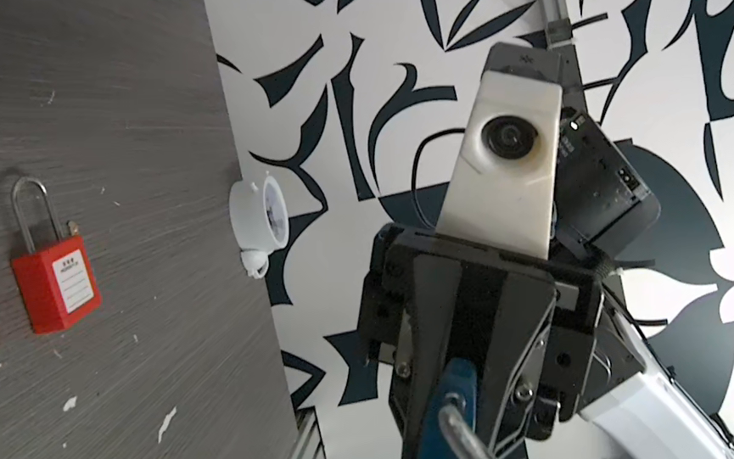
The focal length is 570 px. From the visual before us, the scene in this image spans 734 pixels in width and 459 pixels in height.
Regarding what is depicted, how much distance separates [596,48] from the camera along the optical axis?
2.370ft

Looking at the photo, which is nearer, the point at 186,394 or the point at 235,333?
the point at 186,394

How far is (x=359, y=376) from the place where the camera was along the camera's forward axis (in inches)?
32.97

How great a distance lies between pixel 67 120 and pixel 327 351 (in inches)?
19.63

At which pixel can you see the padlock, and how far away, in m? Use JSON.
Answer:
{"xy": [442, 434], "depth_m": 0.169}

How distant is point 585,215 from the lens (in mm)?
292

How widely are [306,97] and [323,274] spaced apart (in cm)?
23.2

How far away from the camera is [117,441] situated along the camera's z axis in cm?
42.8

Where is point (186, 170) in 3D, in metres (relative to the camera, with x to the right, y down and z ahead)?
(-0.178, -0.059, 0.597)

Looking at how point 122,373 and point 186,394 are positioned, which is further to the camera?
point 186,394

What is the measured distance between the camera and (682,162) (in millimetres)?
727

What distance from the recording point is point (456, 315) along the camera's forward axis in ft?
0.719

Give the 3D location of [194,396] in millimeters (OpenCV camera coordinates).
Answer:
(-148, 135, 539)

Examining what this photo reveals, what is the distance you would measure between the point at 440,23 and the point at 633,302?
0.447 m

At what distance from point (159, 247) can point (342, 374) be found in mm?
393

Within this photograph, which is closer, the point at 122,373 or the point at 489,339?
the point at 489,339

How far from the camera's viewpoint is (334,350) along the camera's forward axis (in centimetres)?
83.7

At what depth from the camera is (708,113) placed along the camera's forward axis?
28.08 inches
